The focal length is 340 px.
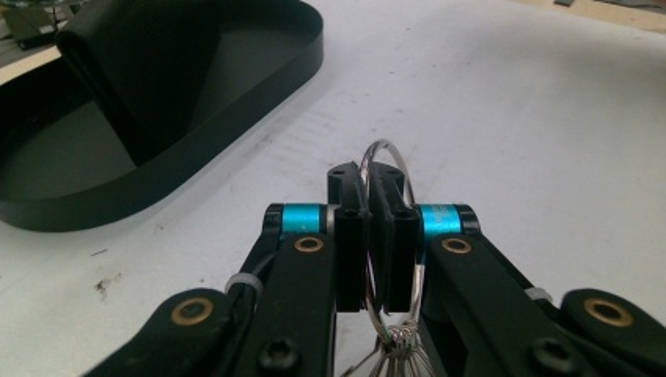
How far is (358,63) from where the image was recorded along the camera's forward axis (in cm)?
31.6

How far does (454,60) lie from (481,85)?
0.044m

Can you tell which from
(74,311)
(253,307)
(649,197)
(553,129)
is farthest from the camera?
(553,129)

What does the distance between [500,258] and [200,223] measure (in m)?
0.171

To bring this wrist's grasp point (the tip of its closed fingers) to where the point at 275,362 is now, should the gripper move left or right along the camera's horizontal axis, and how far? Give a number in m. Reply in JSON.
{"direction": "left", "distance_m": 0.017}

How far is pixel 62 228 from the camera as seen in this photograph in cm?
19.4

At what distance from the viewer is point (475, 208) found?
0.208m

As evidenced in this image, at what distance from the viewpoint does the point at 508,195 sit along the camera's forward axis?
214 millimetres

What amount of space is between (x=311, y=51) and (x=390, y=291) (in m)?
0.243

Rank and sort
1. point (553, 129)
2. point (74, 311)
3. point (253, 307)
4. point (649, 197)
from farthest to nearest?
point (553, 129), point (649, 197), point (74, 311), point (253, 307)

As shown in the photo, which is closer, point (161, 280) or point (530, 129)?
point (161, 280)

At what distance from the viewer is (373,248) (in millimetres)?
91

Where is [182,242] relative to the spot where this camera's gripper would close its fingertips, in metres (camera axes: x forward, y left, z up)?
(0.080, 0.095, -0.023)

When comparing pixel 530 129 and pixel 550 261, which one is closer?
pixel 550 261

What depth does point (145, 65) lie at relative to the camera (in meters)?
0.206

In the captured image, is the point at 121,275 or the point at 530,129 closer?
the point at 121,275

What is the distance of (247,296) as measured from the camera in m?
0.066

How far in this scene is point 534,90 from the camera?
288mm

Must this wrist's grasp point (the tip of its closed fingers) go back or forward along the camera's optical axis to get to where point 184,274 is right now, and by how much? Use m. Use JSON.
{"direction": "forward", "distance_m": 0.067}

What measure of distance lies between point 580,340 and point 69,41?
0.217 m

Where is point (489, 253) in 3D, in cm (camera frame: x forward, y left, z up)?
(7.0, -3.2, -1.3)

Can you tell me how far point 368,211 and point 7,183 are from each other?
26.2 cm

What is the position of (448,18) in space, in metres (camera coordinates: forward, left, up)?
(0.378, -0.128, 0.190)

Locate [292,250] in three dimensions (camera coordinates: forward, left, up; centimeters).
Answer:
(7.1, 0.8, -1.3)

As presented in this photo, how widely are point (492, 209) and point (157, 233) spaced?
20.0cm

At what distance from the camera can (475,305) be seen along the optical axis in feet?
0.183

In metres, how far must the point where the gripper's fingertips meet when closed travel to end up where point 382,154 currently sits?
0.130
